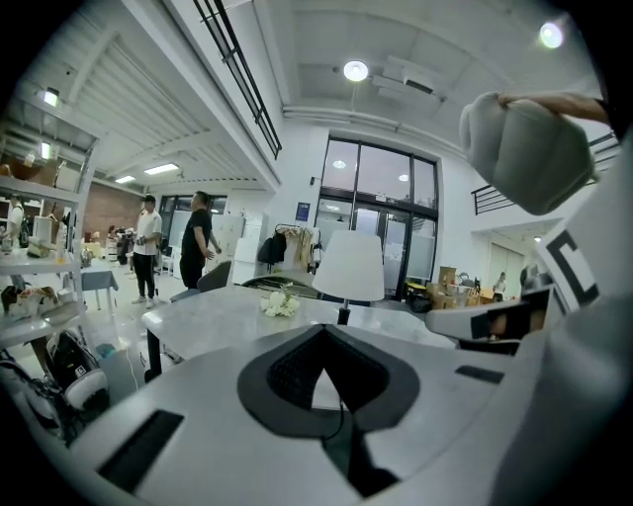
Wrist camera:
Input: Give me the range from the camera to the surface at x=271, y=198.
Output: around 3.50 m
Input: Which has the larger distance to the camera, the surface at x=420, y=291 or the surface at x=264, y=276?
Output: the surface at x=420, y=291
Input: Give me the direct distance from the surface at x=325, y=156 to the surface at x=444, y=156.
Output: around 3.73 m
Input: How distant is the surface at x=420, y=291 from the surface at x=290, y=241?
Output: around 3.43 m
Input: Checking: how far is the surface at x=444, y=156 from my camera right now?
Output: around 3.35 m
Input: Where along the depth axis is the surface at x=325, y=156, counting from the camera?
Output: around 3.65 m
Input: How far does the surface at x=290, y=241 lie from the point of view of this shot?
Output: around 3.49 m
